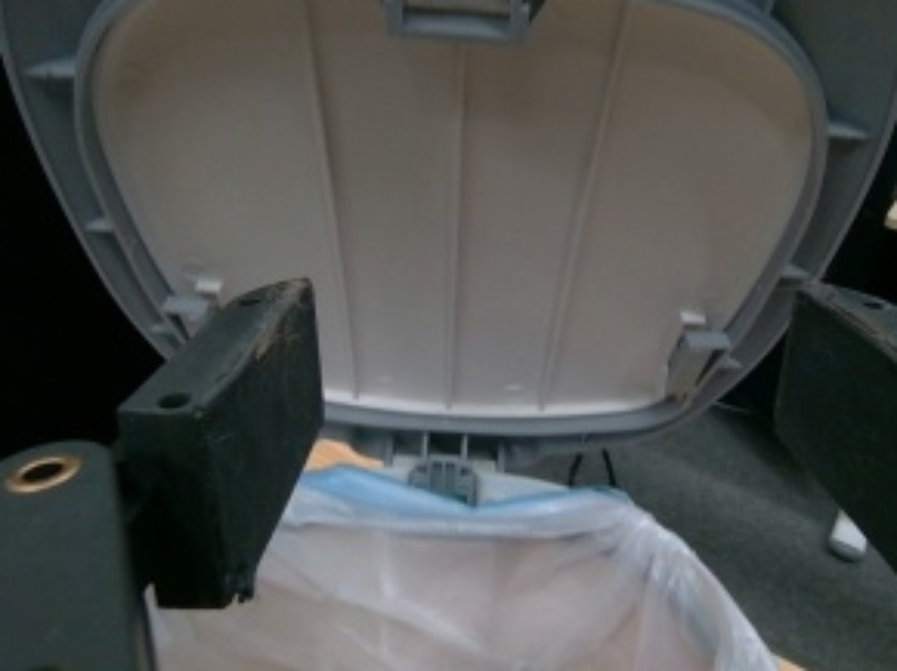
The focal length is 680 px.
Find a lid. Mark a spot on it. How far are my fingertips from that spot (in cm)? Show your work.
Where the fingertips would meet: pixel (547, 338), depth ≈ 11.2 cm
Lid: pixel (530, 131), depth ≈ 15.7 cm
Forward = object depth - fingertip depth = 15.7 - 11.2 = 4.5 cm
Right of the fingertips ≈ 0.0 cm
Down from the fingertips ≈ -4.6 cm
Straight-line distance = √(forward² + right² + down²) = √(4.5² + 0.0² + (-4.6)²) = 6.4 cm
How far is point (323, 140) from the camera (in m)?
0.159
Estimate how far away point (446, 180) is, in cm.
16.8
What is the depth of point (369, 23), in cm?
13.7
